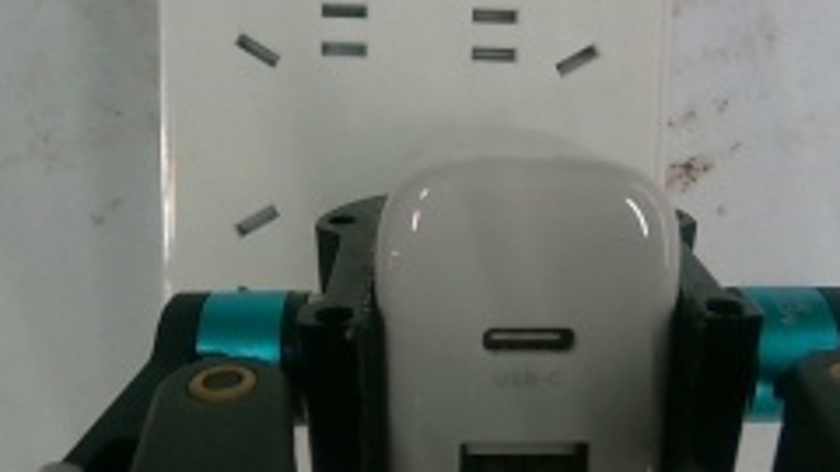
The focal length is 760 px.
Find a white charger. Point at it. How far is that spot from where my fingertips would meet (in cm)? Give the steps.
Where the fingertips would meet: at (496, 347), depth ≈ 11.2 cm
White charger: at (526, 410), depth ≈ 9.1 cm
Ahead = object depth − fingertip depth = 9.1 − 11.2 = -2.1 cm
Right of the fingertips ≈ 0.2 cm
Down from the fingertips ≈ 0.6 cm
Distance = √(ahead² + right² + down²) = √((-2.1)² + 0.2² + 0.6²) = 2.2 cm
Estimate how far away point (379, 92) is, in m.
0.128
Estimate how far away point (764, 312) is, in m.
0.089
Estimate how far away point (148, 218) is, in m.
0.157
